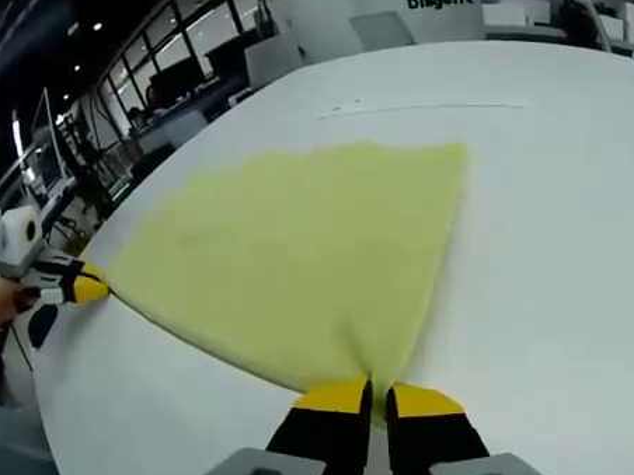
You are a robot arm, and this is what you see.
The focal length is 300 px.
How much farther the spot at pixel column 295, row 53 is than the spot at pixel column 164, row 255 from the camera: one hundred seventy centimetres.
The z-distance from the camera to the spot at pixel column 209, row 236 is twenty-seven centimetres.
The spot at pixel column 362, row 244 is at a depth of eighteen centimetres.
